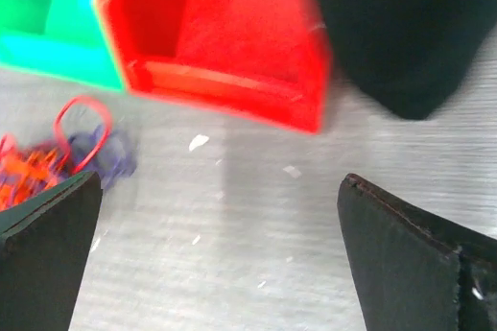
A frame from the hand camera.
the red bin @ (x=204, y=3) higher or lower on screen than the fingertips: higher
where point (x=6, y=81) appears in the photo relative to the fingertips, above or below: above
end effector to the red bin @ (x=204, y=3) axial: 0.161 metres
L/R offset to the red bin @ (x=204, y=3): 0.009 metres left
